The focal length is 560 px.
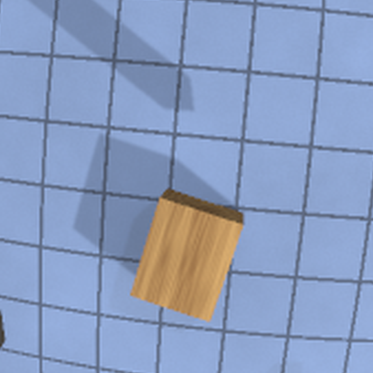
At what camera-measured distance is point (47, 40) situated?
0.187 metres

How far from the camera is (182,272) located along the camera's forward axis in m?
0.177

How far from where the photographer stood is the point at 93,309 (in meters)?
0.201

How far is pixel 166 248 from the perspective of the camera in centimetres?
17.7

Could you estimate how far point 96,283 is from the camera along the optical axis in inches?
7.85
